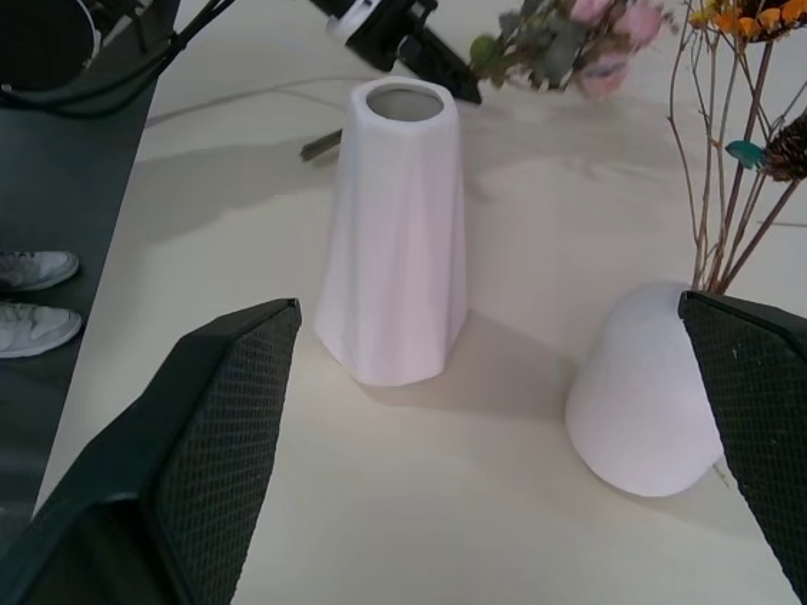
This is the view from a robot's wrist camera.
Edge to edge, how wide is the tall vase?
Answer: 6.1 cm.
